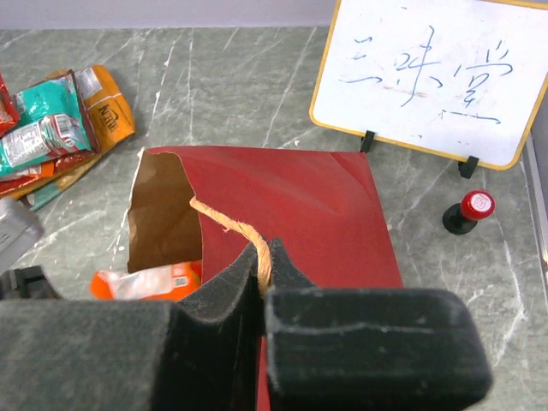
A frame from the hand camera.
Operator: Sweeping your eyes across this photo in one direction, from which side, right or left, should you start so that the orange snack packet near 174,282 is seen before the red cap near 478,203?
Robot: Left.
Operator: If something is placed just left of the orange snack packet near 174,282 in the picture, is it on the side of the orange snack packet near 174,282 that faces the red-capped marker near 461,217?
Robot: No.
